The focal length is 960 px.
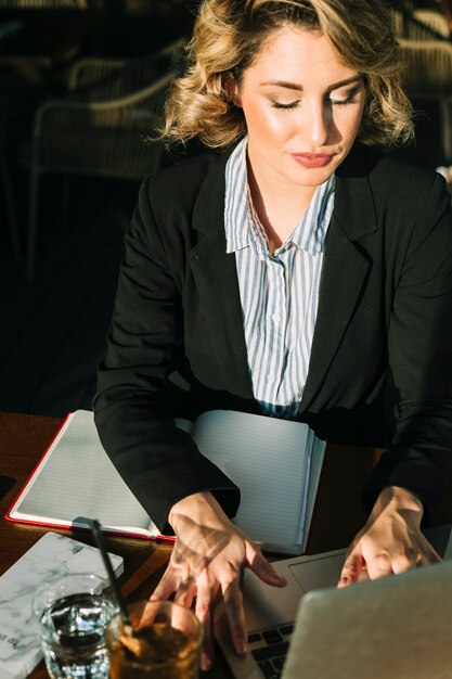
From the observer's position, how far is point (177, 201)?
1.66 metres

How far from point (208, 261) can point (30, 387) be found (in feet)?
5.74

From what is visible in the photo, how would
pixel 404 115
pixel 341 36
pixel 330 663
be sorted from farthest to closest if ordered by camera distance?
pixel 404 115, pixel 341 36, pixel 330 663

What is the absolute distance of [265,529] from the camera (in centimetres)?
130

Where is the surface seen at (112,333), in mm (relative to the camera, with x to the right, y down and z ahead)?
(-194, -10, 1638)

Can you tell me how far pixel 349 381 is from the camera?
169 centimetres

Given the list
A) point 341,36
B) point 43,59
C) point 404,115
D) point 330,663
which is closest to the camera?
point 330,663

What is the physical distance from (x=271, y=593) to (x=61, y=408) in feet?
6.81

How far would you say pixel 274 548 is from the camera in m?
1.27

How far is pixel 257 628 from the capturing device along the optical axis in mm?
1100

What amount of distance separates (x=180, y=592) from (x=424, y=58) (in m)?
3.49

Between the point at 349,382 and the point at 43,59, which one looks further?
the point at 43,59

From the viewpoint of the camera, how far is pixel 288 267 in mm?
1655

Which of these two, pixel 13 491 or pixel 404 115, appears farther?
pixel 404 115

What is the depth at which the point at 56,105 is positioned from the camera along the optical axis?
361cm

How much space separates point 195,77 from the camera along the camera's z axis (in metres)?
1.61

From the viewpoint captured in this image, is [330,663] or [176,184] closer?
[330,663]

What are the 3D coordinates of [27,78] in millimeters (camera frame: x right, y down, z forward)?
(-935, -1229, 4535)

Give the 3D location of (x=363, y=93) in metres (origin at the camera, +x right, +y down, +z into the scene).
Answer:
(0.21, -0.38, 1.47)

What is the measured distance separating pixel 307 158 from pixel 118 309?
421mm

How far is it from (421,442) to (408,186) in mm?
455

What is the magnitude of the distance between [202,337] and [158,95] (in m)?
2.17

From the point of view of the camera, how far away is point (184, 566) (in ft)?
3.92
